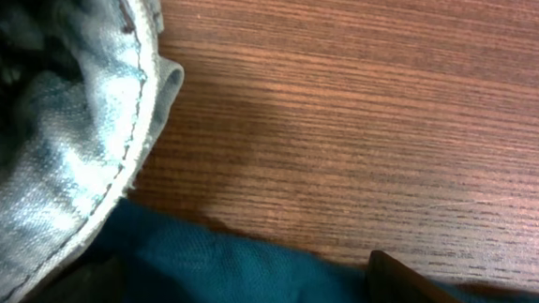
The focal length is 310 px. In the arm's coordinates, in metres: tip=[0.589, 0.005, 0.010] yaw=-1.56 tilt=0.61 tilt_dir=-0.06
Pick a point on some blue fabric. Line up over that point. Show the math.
Blue fabric: at (211, 279)
Where the gripper would land: (243, 259)
Offset right in the picture: about -0.011 m
Offset up in the picture: about -0.006 m
Picture right, in the arm's axes = (cos(yaw), sin(yaw)) = (cos(-1.56), sin(-1.56)) = (0.011, -1.000)
Picture up, in the arm's axes = (-sin(yaw), cos(yaw)) = (1.000, 0.011)
Move = offset right * picture right + offset up * picture up = -0.011 * (0.011, -1.000) + (-0.006) * (1.000, 0.011) = (-0.006, 0.011) m
Target = tip + move = (0.589, 0.005) + (-0.006, 0.011) = (0.583, 0.016) m
Length of the move = sqrt((-0.006)^2 + 0.011^2) = 0.013 m
Lined up to begin with (within 0.02 m)? 0.013 < 0.02, so yes
